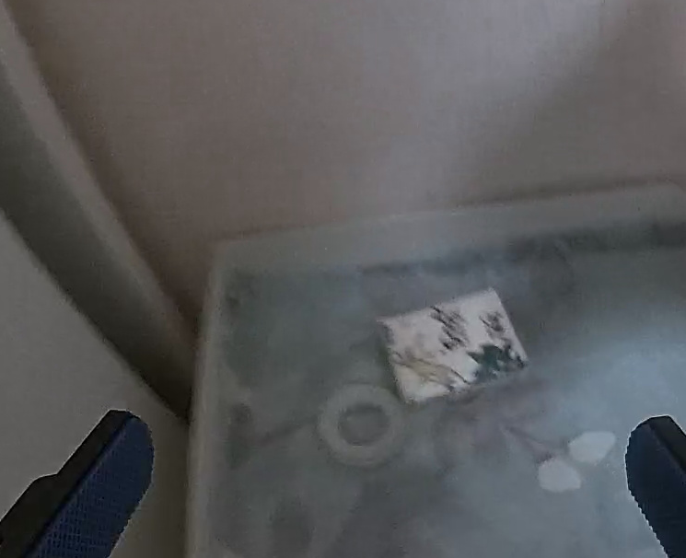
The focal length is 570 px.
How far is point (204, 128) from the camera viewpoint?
0.281m

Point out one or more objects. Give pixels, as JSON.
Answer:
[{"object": "white ring", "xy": [360, 426]}, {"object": "small patterned card", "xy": [452, 354]}]

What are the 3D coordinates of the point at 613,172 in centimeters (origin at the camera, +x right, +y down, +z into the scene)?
(14.8, -6.0, 28.3)

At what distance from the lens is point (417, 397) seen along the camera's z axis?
303 mm

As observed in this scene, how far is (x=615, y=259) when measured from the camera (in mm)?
333

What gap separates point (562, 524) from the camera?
25.3 centimetres

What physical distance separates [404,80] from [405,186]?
66 millimetres

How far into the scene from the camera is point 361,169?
0.301 metres

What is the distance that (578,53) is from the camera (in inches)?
9.18

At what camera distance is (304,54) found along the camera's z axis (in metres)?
0.250

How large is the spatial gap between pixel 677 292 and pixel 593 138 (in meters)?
0.124

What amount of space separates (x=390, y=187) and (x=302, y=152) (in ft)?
0.172

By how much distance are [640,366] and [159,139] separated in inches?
11.64

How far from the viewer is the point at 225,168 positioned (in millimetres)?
302

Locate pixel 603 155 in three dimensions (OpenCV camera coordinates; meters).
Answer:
(0.138, -0.067, 0.275)
